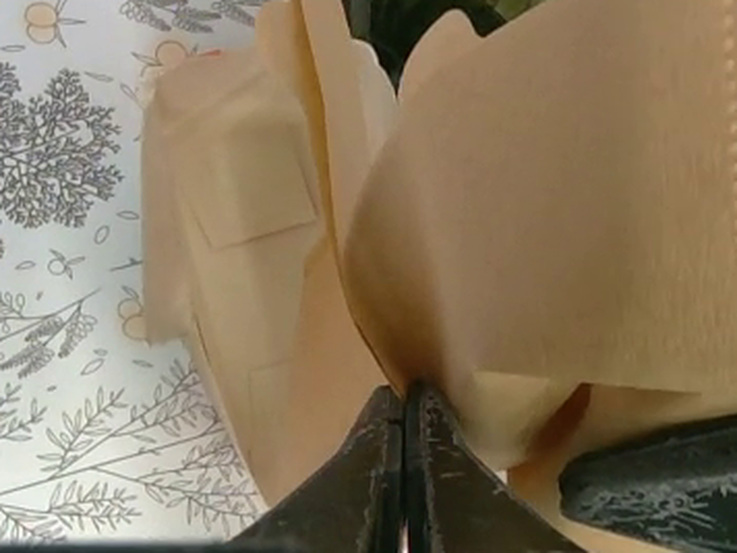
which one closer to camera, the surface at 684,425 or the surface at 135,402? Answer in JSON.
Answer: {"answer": "surface at 684,425"}
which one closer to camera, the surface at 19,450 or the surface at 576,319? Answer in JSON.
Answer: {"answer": "surface at 576,319"}
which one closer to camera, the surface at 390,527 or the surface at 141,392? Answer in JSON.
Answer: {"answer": "surface at 390,527"}
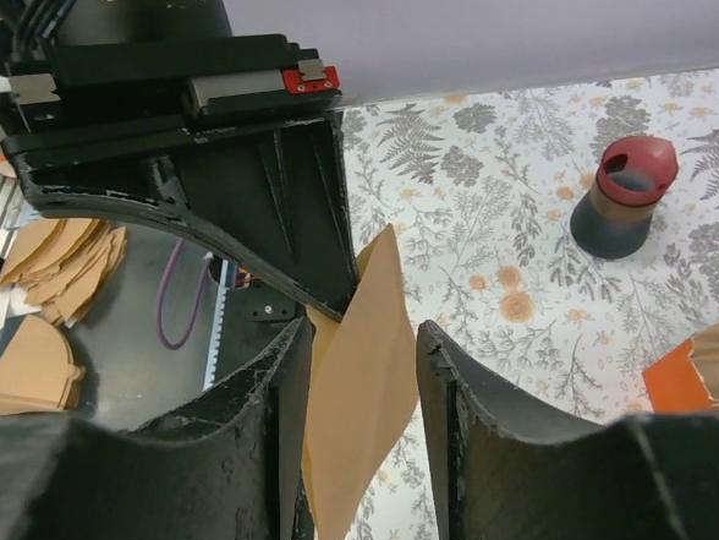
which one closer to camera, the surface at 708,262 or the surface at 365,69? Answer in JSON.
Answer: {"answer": "surface at 708,262"}
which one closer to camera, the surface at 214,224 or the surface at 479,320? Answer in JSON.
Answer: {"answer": "surface at 214,224"}
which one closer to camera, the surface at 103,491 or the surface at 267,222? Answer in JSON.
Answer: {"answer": "surface at 103,491"}
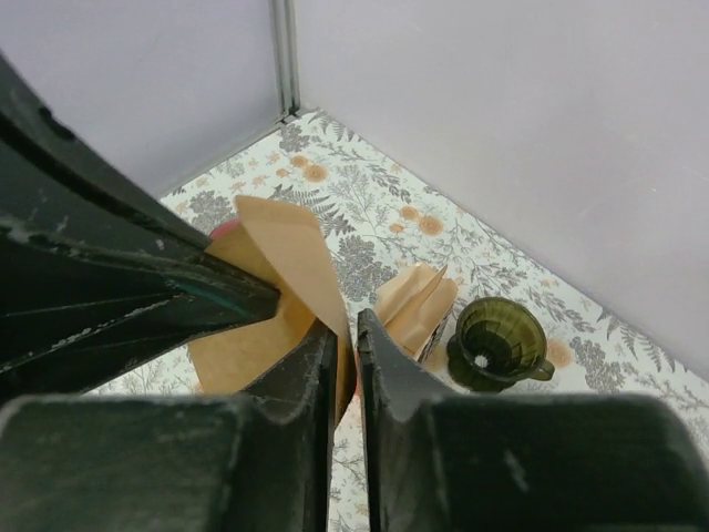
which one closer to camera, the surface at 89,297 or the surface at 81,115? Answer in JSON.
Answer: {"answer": "surface at 89,297"}
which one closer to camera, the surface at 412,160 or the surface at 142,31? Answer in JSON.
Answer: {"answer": "surface at 142,31"}
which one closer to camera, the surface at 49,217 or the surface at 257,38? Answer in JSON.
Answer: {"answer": "surface at 49,217"}
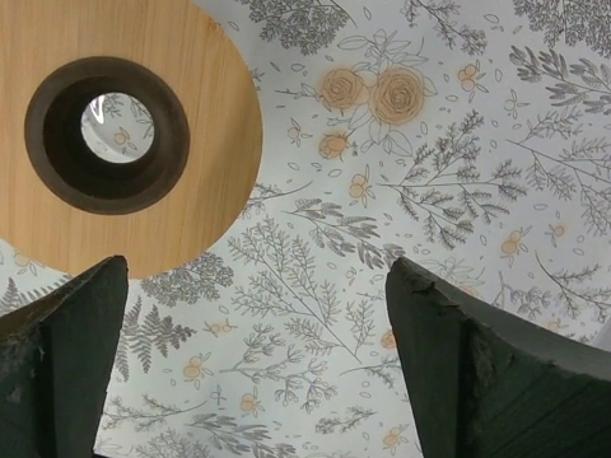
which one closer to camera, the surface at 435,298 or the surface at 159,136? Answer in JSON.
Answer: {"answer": "surface at 435,298"}
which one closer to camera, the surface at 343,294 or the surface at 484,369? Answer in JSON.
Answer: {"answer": "surface at 484,369"}
